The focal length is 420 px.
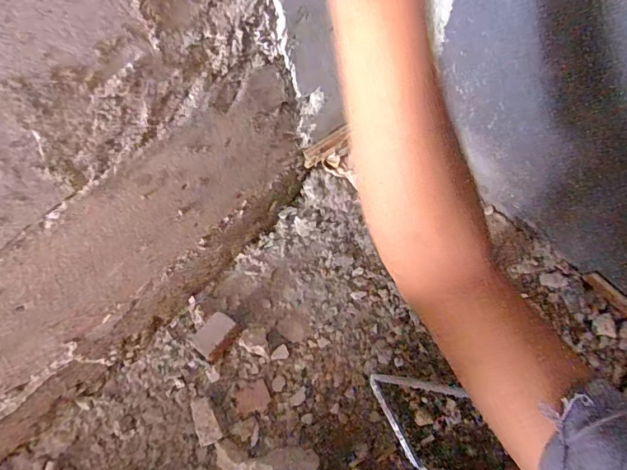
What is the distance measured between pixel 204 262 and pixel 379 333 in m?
0.294

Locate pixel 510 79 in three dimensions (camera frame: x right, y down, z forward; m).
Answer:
(0.244, -0.193, 0.497)

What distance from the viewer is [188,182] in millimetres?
466

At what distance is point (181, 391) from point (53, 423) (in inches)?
7.16

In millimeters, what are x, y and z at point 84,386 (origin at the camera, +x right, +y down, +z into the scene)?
(-339, 227, 647)

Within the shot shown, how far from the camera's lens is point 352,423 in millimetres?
627

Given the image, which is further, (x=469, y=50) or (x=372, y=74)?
(x=469, y=50)

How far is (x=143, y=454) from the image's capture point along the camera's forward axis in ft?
2.053

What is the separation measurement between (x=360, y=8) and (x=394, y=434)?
58.6 cm

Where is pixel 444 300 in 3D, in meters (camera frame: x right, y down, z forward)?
(0.092, 0.045, 0.283)

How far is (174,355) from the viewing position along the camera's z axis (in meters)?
0.673

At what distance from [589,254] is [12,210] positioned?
2.300ft

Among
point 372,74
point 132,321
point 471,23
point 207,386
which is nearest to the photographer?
point 372,74

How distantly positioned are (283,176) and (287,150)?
5.1 centimetres

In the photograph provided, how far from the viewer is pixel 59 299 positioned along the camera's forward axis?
449mm

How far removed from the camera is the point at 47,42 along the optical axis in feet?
0.900

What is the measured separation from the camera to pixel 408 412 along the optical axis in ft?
2.039

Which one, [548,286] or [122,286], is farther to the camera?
[548,286]

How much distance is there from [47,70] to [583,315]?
725 millimetres

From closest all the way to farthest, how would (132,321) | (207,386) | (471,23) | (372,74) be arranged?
(372,74) < (471,23) < (132,321) < (207,386)

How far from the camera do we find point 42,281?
412 mm

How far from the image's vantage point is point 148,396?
65.6cm

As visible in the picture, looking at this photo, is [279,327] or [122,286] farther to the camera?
[279,327]
